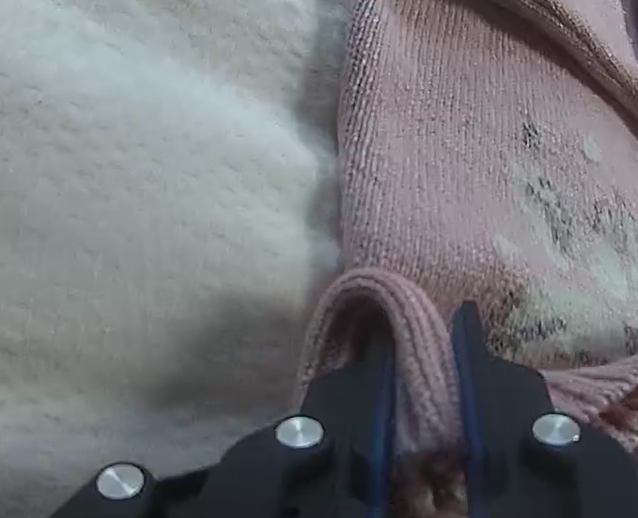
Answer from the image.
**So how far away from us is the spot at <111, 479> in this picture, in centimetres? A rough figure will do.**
7 centimetres

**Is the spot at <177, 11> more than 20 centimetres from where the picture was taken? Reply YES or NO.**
NO

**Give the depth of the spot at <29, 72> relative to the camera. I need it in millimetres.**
113 millimetres

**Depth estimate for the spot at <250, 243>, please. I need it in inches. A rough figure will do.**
5 inches

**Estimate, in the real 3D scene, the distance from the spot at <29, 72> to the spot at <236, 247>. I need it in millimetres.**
62 millimetres

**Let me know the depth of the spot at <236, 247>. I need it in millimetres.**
127 millimetres

